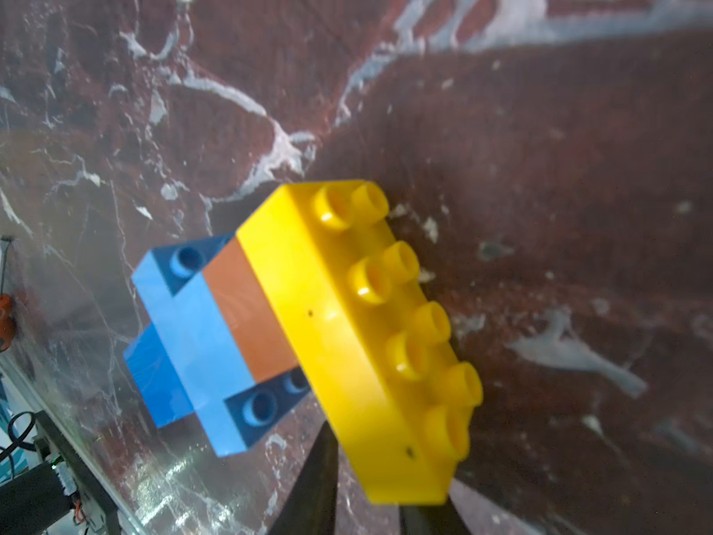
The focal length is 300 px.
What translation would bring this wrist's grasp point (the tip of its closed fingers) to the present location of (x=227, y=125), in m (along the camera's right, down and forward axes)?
(-0.049, -0.096, 0.012)

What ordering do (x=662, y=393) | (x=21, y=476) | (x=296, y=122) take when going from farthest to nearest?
(x=21, y=476), (x=296, y=122), (x=662, y=393)

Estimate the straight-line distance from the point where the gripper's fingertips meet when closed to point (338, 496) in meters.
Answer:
0.05

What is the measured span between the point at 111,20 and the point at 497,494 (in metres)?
0.22

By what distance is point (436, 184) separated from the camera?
0.07m

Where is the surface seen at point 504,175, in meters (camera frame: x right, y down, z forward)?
(0.033, -0.019, 0.065)

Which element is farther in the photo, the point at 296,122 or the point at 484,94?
the point at 296,122

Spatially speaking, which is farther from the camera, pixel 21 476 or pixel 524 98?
pixel 21 476

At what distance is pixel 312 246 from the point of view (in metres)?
0.06

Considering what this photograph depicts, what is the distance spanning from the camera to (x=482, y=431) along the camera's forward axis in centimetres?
8.3

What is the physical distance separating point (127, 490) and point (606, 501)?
15.06 inches

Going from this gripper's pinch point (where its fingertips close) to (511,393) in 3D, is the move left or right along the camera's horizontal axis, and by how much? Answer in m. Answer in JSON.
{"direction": "right", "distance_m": 0.036}

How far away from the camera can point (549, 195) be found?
0.203 ft

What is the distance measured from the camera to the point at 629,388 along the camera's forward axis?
0.06m

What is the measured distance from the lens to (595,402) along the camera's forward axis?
67 millimetres

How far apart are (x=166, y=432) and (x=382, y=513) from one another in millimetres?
167

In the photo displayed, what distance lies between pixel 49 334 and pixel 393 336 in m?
0.40

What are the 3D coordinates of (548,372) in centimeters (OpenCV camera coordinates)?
(4.6, 2.3, 7.0)

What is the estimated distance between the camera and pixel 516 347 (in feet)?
0.24

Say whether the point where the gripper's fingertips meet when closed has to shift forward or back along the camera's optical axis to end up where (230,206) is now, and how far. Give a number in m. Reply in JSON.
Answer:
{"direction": "forward", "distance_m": 0.021}

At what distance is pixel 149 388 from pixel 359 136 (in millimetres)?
113

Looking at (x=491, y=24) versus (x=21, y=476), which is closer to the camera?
(x=491, y=24)

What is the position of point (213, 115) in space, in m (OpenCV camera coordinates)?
(-0.052, -0.052, 0.110)

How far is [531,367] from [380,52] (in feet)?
0.27

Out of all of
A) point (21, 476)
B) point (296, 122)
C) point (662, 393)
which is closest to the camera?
point (662, 393)

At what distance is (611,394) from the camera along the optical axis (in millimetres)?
65

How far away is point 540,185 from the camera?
2.45 inches
